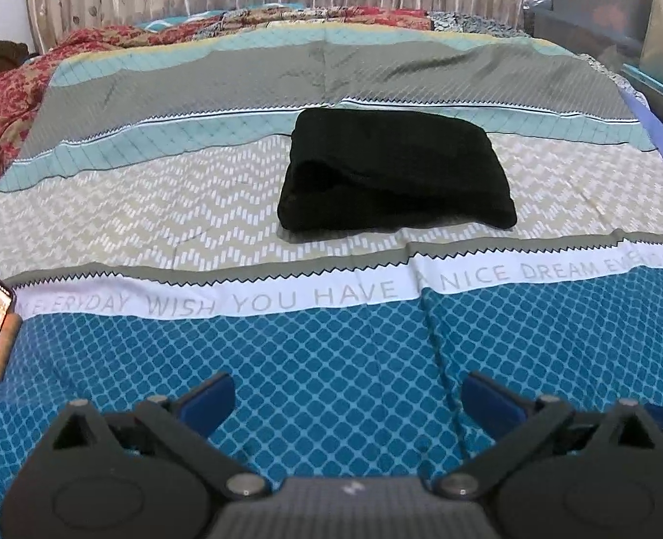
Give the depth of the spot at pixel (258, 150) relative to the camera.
0.46 m.

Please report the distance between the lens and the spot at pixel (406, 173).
0.31 m.

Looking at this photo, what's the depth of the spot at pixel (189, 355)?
0.24 m.

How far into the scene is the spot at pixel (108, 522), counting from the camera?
0.04 m.

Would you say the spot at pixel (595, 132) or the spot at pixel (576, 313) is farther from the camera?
The spot at pixel (595, 132).

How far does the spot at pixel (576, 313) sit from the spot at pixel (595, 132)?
0.49 m.

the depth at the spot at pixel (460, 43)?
0.61 m.

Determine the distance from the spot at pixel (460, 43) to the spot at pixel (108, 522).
0.83 m.

